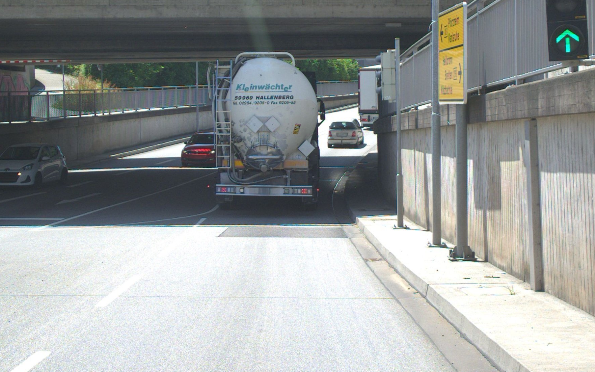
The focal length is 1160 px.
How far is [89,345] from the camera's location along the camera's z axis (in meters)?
9.79

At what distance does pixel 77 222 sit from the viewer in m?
25.7

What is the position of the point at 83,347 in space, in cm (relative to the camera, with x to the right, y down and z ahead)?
(-180, 135, 971)

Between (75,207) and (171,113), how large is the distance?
3704cm

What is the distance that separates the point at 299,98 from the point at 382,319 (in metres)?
15.3

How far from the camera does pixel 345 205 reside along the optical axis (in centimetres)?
3126

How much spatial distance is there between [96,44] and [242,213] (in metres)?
13.8

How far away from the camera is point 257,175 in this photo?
2716cm

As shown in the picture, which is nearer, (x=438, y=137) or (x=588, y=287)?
(x=588, y=287)

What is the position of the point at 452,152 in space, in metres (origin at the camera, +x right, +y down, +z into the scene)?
(2.50, -0.54, 18.69)

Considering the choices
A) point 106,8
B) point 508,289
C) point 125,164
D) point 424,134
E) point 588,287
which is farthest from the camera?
point 125,164

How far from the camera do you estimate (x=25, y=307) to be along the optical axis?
12.3 m

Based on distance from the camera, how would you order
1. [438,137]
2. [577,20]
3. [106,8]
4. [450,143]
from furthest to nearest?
1. [106,8]
2. [438,137]
3. [450,143]
4. [577,20]

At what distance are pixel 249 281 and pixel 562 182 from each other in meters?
5.01

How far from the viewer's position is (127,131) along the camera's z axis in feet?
196

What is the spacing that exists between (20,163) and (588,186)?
30.5m

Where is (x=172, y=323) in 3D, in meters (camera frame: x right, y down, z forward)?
(-1.21, 1.32, 11.18)

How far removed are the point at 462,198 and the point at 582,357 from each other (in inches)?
393

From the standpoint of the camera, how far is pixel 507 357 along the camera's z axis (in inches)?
345

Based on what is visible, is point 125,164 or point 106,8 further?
point 125,164

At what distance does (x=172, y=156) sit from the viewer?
56.0m

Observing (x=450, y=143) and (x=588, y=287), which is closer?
(x=588, y=287)

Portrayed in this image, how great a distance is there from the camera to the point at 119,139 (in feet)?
193
